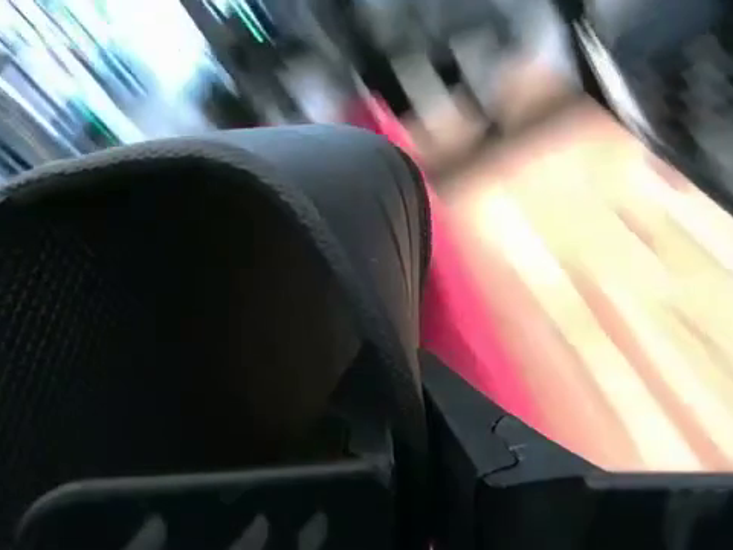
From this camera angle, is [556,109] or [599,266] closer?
[599,266]

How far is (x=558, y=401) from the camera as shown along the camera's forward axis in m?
0.508

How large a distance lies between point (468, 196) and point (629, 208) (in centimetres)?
22.0

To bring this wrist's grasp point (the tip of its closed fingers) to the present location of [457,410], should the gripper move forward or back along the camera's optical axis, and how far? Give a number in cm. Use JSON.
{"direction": "back", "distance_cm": 3.4}

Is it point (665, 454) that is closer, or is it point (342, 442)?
point (342, 442)

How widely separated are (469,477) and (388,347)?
0.021 metres

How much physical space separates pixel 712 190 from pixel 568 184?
0.162 m

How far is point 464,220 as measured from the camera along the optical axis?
716 millimetres

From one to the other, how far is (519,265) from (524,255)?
1.5cm

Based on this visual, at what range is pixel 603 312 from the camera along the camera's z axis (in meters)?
0.544

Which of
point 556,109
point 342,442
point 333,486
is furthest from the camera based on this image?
point 556,109

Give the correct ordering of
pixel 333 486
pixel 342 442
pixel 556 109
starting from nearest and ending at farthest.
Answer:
pixel 333 486
pixel 342 442
pixel 556 109

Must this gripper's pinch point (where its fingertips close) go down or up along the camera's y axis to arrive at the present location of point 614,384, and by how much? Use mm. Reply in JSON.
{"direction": "down", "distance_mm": 89}

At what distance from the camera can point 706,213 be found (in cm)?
55.9

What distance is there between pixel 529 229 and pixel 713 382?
276 mm

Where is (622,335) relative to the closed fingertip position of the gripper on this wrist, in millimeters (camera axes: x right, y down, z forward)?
(260, 43, 410)

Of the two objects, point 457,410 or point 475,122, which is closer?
point 457,410

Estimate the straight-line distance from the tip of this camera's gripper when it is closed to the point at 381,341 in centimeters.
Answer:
3.8

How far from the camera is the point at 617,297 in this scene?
54.8 centimetres

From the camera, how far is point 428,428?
78 mm

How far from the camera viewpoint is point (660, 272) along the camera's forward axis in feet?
1.781

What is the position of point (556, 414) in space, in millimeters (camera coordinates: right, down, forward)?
(192, 141, 500)

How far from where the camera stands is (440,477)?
0.075 metres

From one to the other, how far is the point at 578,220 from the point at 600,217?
0.026 m

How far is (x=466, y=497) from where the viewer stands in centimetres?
6.5

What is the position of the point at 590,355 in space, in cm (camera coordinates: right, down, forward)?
(23.5, 8.4, 52.2)

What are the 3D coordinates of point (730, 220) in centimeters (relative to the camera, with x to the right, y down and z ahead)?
(39.4, -5.9, 54.0)
